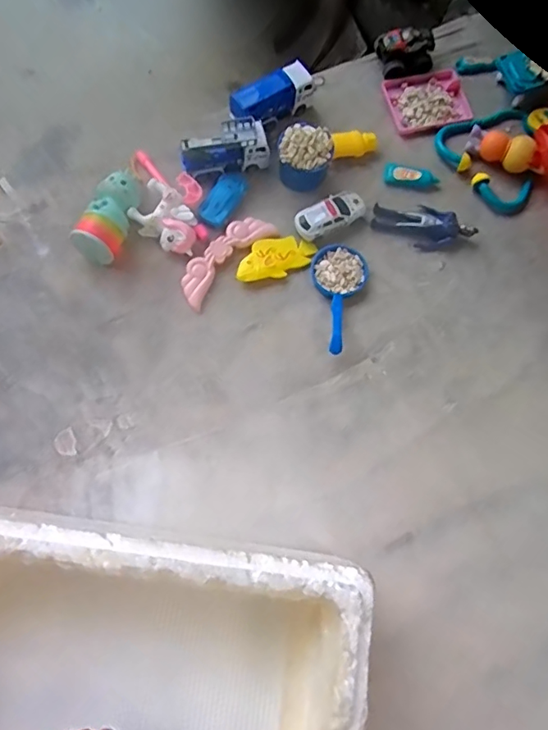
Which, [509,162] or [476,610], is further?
[509,162]

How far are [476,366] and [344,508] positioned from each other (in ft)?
0.74

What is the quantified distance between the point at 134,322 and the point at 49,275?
119 millimetres

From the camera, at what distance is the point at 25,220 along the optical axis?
24.97 inches

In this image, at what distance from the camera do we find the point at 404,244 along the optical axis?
0.63 m

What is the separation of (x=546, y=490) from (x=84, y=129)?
1.24 metres

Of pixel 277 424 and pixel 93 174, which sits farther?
pixel 93 174

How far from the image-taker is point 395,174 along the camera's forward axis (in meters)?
0.64

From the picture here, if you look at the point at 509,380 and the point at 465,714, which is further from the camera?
the point at 509,380

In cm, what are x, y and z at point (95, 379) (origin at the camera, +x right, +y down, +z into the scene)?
(-20.4, 1.6, 58.4)

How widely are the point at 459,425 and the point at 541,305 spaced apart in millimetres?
181

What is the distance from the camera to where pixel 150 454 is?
1.839 ft

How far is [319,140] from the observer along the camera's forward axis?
0.60 meters

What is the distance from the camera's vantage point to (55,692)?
485 millimetres

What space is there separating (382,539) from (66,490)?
34.0 centimetres

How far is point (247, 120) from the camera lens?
1.989 ft

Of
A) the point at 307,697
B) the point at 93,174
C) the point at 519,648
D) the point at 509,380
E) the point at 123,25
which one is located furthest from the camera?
the point at 123,25

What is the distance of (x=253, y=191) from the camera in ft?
2.10

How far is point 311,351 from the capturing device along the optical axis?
1.953 ft

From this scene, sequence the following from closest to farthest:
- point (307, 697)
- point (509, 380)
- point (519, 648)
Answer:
point (307, 697) → point (519, 648) → point (509, 380)

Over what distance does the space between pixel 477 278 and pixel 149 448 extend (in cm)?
43.3

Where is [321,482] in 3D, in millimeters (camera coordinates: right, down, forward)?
(51, 127, 553)

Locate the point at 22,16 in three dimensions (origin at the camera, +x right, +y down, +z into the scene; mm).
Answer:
(-648, -897, 1318)
